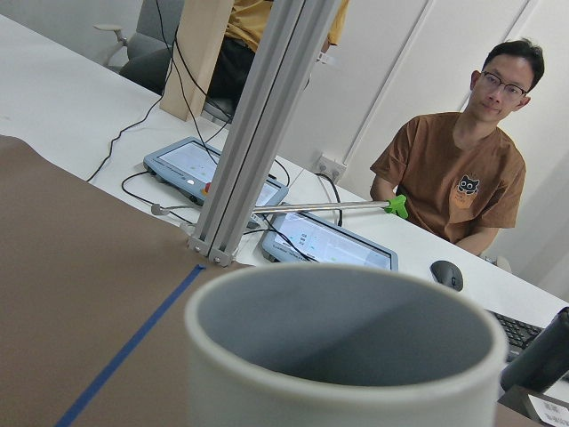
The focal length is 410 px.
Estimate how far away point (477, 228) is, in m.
1.481
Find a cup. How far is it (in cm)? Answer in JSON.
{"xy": [299, 344], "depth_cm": 15.1}
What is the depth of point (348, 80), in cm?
229.9
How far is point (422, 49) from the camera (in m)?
2.143
